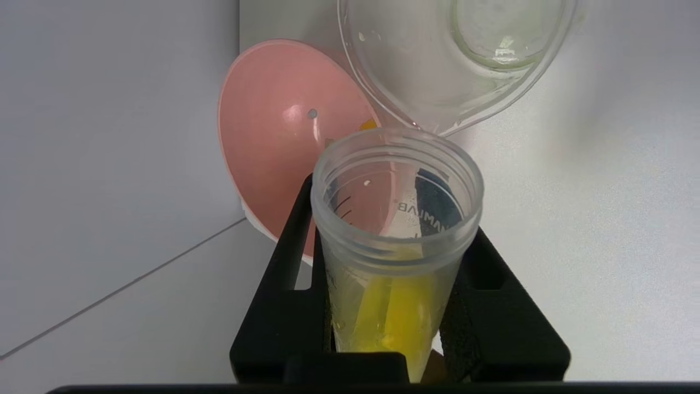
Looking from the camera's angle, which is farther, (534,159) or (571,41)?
(534,159)

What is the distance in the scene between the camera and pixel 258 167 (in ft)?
0.947

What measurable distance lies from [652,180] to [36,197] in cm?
38.3

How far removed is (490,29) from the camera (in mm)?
203

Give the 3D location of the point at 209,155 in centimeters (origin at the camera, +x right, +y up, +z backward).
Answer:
(-13.6, 3.9, -35.1)

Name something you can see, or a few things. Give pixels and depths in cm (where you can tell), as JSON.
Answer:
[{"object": "beaker", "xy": [456, 61]}, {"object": "pink bowl", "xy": [284, 143], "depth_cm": 29.1}]

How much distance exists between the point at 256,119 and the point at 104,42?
10.8cm

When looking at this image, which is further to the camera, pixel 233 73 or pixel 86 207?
pixel 86 207

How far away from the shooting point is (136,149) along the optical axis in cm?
28.4

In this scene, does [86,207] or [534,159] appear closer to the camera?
[534,159]

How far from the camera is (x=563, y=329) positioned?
258mm

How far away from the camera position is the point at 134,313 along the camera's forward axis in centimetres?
35.7

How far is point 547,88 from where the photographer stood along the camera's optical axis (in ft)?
0.672

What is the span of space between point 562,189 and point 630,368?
0.449 ft

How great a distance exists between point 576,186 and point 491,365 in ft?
0.640

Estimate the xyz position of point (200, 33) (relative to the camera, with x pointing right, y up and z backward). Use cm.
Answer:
(-11.8, 13.1, -28.5)

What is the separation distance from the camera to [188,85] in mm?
297

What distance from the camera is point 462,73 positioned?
22.6 cm
